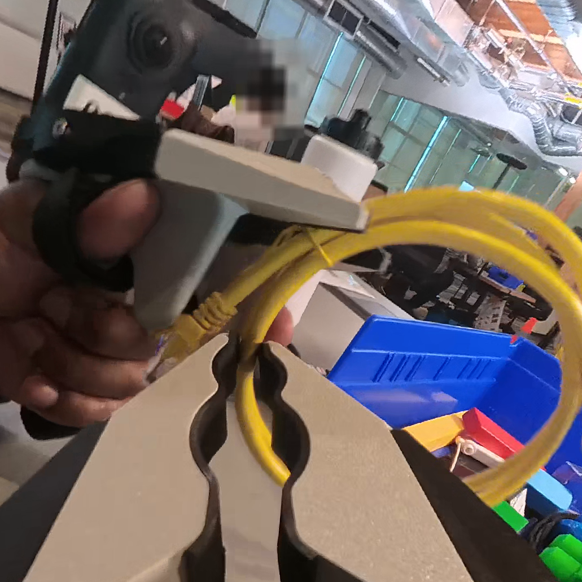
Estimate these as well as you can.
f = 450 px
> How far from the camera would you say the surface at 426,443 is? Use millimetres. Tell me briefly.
Close to 362 mm.
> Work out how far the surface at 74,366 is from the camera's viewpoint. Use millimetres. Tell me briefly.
About 171 mm.
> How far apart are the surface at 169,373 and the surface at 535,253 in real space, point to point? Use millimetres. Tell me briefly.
Somewhere around 106 mm.
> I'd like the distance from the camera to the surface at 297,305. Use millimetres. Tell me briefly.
Depth: 510 mm.
